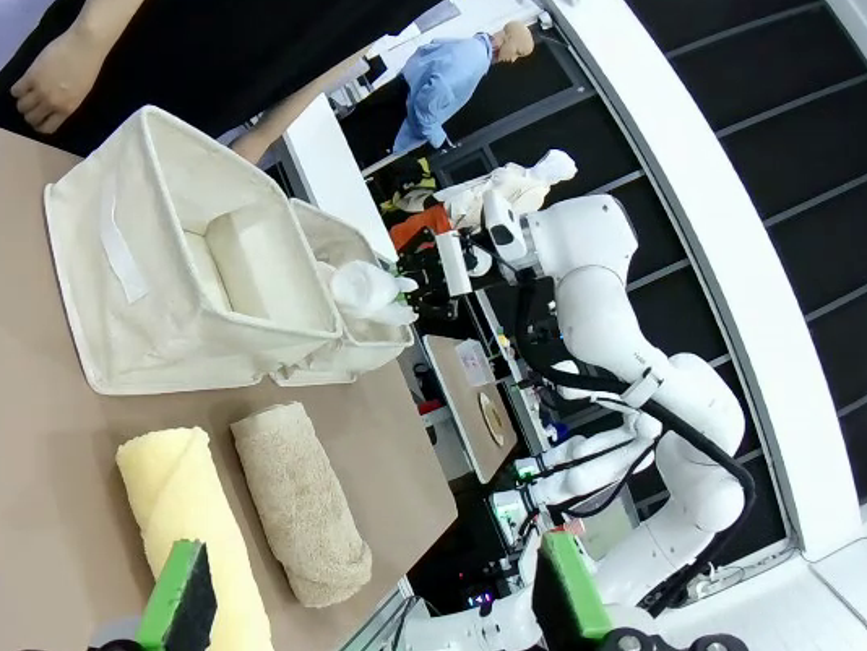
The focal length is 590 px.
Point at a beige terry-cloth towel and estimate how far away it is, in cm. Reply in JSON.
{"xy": [315, 541], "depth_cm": 55.9}
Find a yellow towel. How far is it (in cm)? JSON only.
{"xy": [176, 492], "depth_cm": 41.7}
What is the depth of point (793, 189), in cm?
313.0
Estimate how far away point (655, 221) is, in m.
3.778
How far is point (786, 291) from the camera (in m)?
3.250
